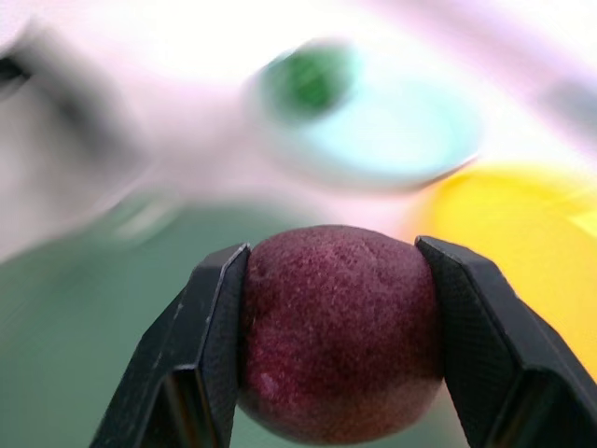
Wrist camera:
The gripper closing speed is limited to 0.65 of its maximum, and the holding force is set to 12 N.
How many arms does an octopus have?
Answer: Eight arms
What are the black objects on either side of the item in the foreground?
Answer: Gripper fingers
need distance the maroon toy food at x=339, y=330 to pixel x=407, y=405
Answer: 0.9in
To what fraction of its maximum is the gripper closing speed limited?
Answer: The gripper closing speed is limited to 0.65 of its maximum.
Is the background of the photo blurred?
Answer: Yes, it is.
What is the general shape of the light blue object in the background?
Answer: Round
